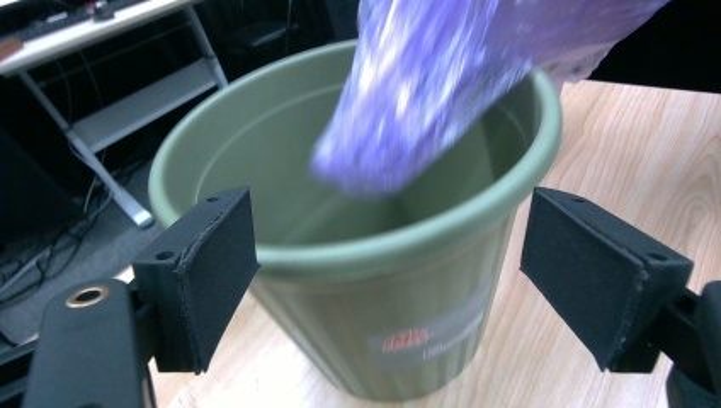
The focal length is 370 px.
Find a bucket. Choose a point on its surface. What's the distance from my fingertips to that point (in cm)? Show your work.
Where the fingertips would meet: at (392, 228), depth ~ 11.4 cm
Bucket: at (374, 284), depth ~ 14.9 cm
Forward = object depth - fingertip depth = 14.9 - 11.4 = 3.5 cm
Right of the fingertips ~ -0.4 cm
Down from the fingertips ~ 2.5 cm
Straight-line distance = sqrt(forward**2 + right**2 + down**2) = sqrt(3.5**2 + (-0.4)**2 + 2.5**2) = 4.3 cm
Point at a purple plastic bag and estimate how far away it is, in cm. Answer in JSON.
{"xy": [446, 51], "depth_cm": 18.7}
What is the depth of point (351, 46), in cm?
28.1
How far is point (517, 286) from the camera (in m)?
0.325
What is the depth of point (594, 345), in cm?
7.7
